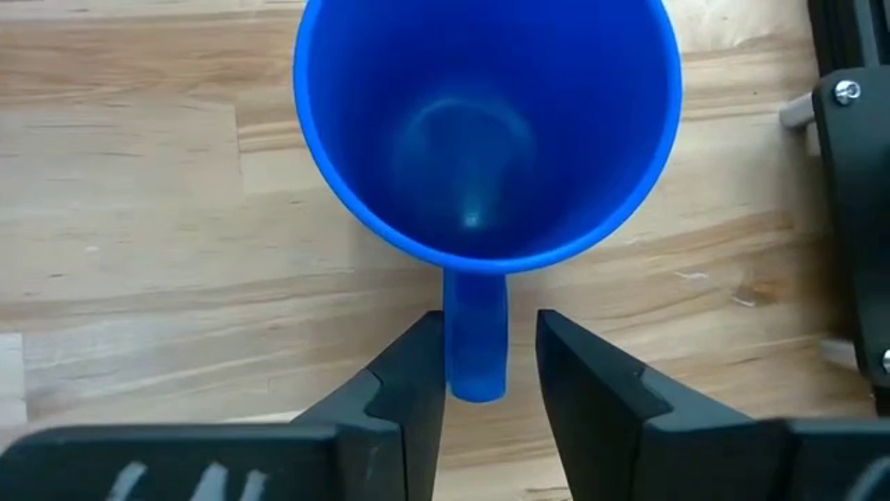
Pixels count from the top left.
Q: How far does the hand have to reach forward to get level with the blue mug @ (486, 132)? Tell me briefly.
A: About 8.6cm, forward only.
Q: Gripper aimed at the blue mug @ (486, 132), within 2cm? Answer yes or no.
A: No.
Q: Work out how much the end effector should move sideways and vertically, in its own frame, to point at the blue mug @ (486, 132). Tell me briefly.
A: Shift 0.2cm right and 3.7cm up.
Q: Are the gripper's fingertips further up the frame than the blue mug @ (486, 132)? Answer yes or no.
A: No.
